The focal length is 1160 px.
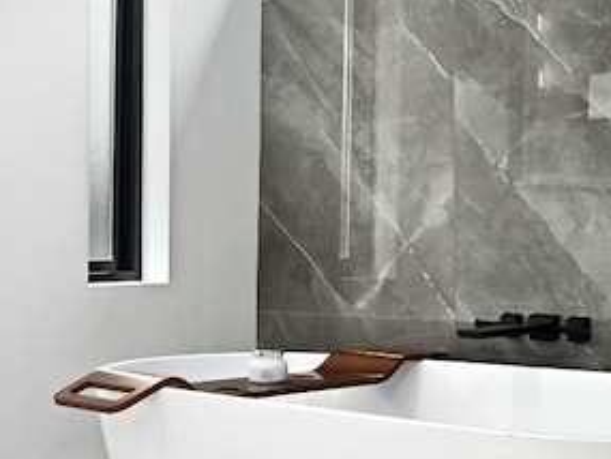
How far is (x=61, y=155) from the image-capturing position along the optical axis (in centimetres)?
319

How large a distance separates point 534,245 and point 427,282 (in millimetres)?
385

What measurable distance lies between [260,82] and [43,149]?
0.82 meters

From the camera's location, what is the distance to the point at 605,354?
275 centimetres

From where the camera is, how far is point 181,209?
3483 mm

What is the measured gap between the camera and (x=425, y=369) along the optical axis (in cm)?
293

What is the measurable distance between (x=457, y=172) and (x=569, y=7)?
1.75ft

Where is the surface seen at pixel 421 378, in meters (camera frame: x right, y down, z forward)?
(0.29, 0.38, 2.93)

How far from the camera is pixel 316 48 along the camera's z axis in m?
3.55

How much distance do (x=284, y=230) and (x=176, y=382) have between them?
49.2 inches

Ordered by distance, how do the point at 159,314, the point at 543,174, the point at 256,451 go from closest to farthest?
1. the point at 256,451
2. the point at 543,174
3. the point at 159,314

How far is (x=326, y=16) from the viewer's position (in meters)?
3.52

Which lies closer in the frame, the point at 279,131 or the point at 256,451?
the point at 256,451

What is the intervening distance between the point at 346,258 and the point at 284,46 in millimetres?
717

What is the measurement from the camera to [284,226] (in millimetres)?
3613

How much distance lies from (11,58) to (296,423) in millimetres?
1449

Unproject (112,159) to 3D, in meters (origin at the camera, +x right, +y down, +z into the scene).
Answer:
(-0.57, -0.21, 3.56)

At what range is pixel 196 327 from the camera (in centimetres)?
351

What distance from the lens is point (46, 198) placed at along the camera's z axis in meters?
3.15

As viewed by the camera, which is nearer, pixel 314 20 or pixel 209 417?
pixel 209 417

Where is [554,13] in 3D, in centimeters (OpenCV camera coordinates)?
(63, -54, 290)

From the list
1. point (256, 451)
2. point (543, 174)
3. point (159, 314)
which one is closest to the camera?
point (256, 451)
